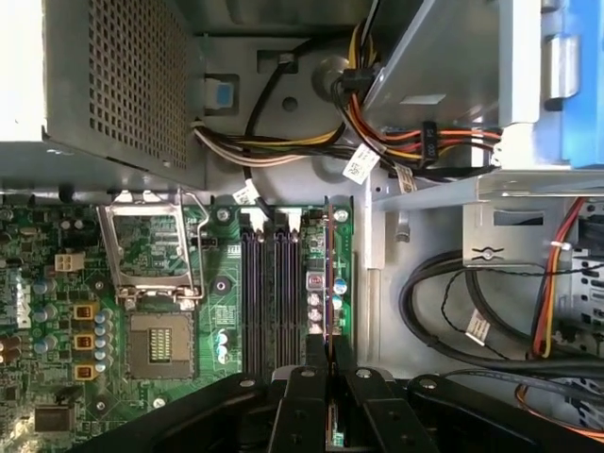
Operator: Can I get the width of the processor socket? Report lengths in centimeters.
Robot: 4 cm
Operator: Where along the depth axis is the processor socket, counting from the camera? Report lengths in centimeters.
Robot: 23 cm
Operator: Where along the depth axis is the green motherboard, counting from the camera? Report lengths in centimeters.
Robot: 23 cm
